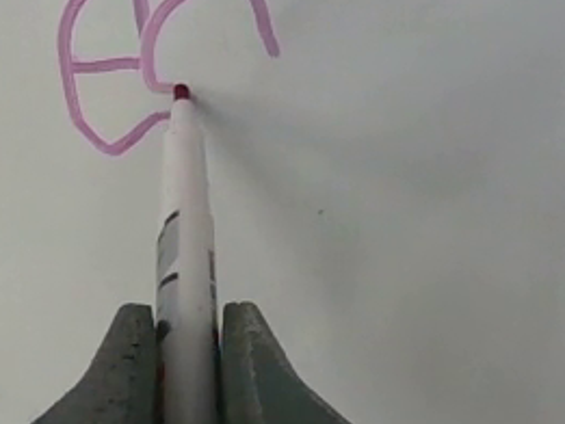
estimated depth of the point at x=16, y=267 = 222 millimeters
depth of the point at x=511, y=130 = 178 millimeters
range to the point at x=462, y=107 = 177 millimeters
the point at x=297, y=295 distance to camera = 209 millimeters
distance the point at x=509, y=277 to the point at x=462, y=107 = 41 millimeters
the point at x=293, y=226 camera depth = 199 millimeters
3D distance between the point at x=401, y=355 and the point at x=511, y=130 = 62 millimeters
